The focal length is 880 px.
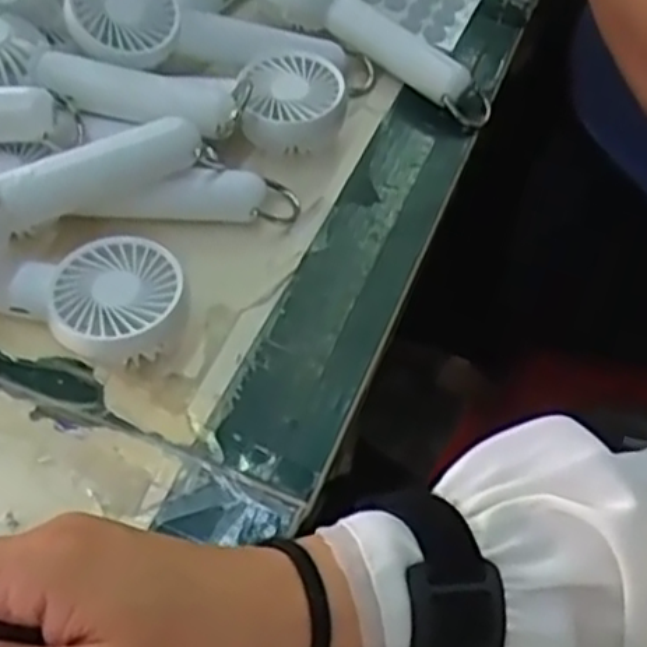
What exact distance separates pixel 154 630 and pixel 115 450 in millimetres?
117

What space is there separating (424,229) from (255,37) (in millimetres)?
138

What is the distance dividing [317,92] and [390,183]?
59 mm

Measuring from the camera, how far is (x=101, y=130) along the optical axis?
0.42 m

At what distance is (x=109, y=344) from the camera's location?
353 millimetres

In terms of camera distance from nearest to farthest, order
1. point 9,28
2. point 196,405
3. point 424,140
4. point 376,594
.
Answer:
1. point 376,594
2. point 196,405
3. point 9,28
4. point 424,140

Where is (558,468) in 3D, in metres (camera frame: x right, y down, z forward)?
(0.085, 0.053, 0.320)

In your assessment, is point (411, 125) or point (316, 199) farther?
point (411, 125)

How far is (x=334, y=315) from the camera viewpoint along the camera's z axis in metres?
0.40

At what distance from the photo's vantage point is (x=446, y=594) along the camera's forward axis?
0.968ft

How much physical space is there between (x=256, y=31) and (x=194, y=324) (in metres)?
0.17

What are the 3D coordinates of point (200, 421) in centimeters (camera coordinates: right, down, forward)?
(-5.1, 4.0, 36.6)

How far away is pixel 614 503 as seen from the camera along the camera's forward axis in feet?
1.00

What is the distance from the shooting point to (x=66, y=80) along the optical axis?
0.42 metres

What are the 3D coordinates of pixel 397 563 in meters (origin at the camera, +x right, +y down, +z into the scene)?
(0.025, 0.079, 0.294)

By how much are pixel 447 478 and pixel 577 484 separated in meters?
0.05

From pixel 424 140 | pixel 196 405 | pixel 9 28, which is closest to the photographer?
pixel 196 405

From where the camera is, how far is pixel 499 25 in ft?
1.76

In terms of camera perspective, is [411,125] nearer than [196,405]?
No

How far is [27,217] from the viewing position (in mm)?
368

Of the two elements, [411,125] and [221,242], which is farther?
[411,125]

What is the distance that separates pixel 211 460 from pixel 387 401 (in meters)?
0.79

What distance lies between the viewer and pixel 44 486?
1.135 ft
